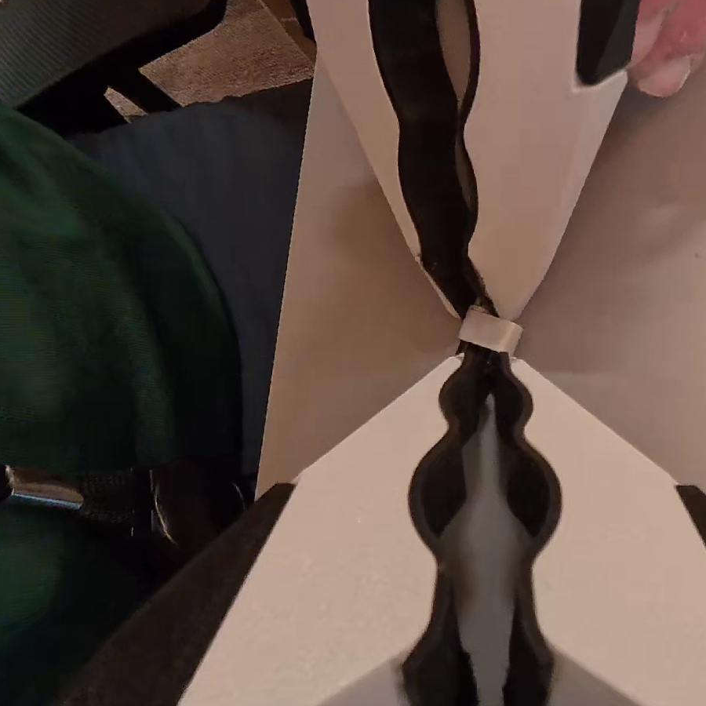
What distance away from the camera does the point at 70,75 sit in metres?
0.429

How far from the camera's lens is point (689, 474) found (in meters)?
0.120

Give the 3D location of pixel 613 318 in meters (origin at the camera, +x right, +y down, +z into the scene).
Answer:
(0.062, -0.008, 0.141)

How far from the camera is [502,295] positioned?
13.9 cm

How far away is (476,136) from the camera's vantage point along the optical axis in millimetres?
116

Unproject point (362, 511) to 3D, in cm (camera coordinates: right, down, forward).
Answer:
(0.2, 2.3, 8.9)

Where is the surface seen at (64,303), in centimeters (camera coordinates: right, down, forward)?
(-7.2, -1.1, 19.1)

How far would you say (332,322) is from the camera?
18.6cm

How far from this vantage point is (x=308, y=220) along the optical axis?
203 millimetres

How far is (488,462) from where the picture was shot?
0.146 meters

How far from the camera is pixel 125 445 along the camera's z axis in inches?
7.39

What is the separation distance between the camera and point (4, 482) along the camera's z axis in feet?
0.505
